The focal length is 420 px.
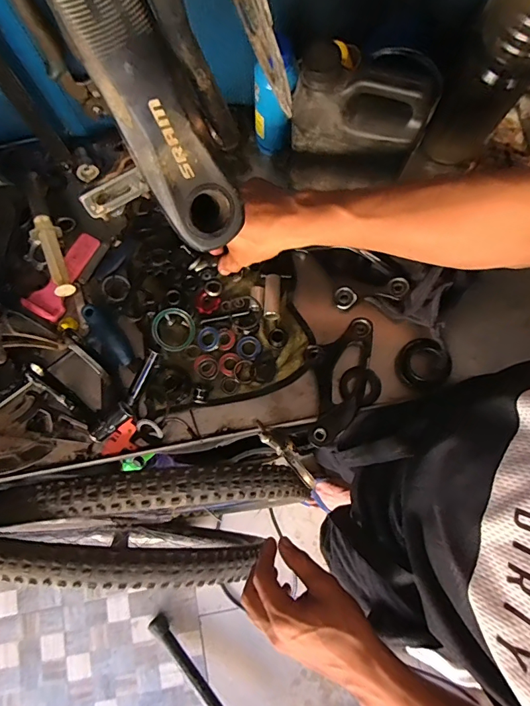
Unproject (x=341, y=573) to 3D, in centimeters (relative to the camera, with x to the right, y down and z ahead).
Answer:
(11.3, 32.6, 61.8)

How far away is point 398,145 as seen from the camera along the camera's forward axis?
41.6cm

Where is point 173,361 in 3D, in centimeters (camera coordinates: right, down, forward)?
(-11.2, 1.1, 51.6)

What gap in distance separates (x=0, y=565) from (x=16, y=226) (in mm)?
500

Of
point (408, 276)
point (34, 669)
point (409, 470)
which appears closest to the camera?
point (409, 470)

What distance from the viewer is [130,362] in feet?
1.659

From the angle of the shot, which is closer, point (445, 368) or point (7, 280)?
point (445, 368)

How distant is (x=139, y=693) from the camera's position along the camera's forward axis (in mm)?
1183

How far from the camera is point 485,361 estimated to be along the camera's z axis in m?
0.508

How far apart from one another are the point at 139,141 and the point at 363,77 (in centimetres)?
25.7

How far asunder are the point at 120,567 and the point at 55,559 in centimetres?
9.7

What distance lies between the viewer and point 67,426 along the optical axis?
480 millimetres

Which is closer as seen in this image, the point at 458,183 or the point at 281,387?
the point at 458,183

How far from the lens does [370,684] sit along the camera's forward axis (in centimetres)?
35.5

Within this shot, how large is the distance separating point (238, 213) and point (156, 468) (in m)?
0.529

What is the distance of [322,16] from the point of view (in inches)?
17.74

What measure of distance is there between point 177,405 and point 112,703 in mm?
1192

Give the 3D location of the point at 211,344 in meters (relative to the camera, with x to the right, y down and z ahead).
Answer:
(-0.066, -0.010, 0.518)

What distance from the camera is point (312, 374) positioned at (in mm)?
513

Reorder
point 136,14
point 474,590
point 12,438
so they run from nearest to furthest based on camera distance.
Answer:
1. point 136,14
2. point 474,590
3. point 12,438

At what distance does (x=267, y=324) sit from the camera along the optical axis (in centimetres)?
52.1

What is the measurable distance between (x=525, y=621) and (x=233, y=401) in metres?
0.339

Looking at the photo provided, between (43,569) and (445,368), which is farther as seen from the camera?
(43,569)
